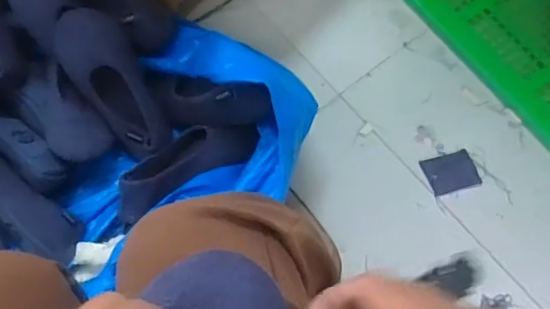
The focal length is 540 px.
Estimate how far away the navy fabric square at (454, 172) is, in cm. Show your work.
Edges: (427, 180), (475, 166)
True span across the line of sight ≈ 8.0 cm
Apparent span = sqrt((475 - 427)^2 + (180 - 166)^2) = 50 px
Distance from the camera = focal length * true span / apparent span = 540 * 8.0 / 50 = 86.4 cm
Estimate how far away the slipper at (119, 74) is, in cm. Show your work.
Edges: (66, 11), (161, 148)
True span across the line of sight ≈ 25.3 cm
Apparent span = sqrt((161 - 66)^2 + (148 - 11)^2) = 167 px
Distance from the camera = focal length * true span / apparent span = 540 * 25.3 / 167 = 81.8 cm
